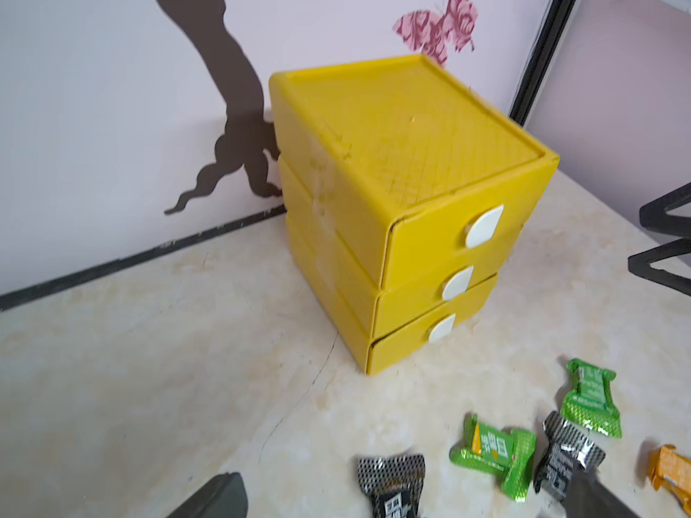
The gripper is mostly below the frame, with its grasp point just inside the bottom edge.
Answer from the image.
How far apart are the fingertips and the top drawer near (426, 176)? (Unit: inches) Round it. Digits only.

9

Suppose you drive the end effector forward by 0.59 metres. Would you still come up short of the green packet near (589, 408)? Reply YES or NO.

NO.

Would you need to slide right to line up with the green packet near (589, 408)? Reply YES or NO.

YES.

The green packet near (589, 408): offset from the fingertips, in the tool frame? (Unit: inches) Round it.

9 to the right, 8 down, 10 forward

